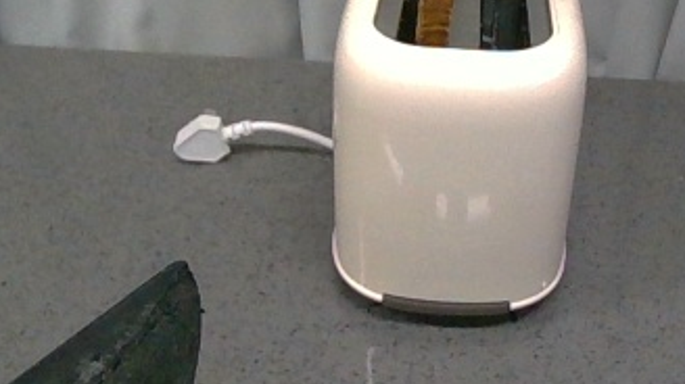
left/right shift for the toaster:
Left: 12 mm
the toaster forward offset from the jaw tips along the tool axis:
267 mm
